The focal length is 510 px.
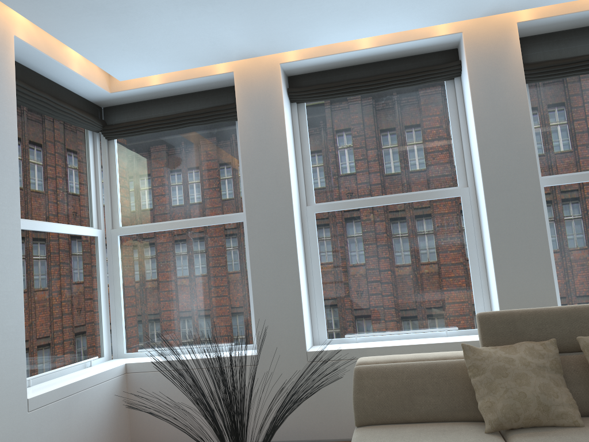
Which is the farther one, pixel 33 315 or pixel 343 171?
pixel 343 171

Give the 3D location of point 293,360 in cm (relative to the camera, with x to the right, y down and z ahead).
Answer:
(-1, 108, 396)

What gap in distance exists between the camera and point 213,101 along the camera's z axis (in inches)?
181

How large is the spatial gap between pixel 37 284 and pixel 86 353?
0.82 metres

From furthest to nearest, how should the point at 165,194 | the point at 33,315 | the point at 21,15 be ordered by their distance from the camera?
the point at 165,194
the point at 33,315
the point at 21,15

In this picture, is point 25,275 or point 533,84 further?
point 533,84

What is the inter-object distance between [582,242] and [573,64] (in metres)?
1.38

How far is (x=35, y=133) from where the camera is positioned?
4.00 metres

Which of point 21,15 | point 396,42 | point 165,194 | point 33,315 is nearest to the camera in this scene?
point 21,15

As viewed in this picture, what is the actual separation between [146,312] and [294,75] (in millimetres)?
2482

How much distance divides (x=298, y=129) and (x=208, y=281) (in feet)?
5.09

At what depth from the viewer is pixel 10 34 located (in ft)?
10.9

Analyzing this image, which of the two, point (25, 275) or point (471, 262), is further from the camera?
point (471, 262)

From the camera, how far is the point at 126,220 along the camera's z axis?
475 centimetres

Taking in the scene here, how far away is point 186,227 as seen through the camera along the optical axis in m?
4.58

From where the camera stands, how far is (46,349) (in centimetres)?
378

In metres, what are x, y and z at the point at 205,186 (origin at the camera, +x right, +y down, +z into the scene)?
(-0.81, -0.32, 4.62)

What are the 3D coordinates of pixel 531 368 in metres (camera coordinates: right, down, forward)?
(1.26, 0.78, 2.70)

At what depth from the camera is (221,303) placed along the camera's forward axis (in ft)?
14.6

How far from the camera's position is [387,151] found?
4.33 m

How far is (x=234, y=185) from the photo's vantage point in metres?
4.57

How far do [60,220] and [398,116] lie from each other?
294 cm

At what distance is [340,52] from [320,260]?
5.63ft
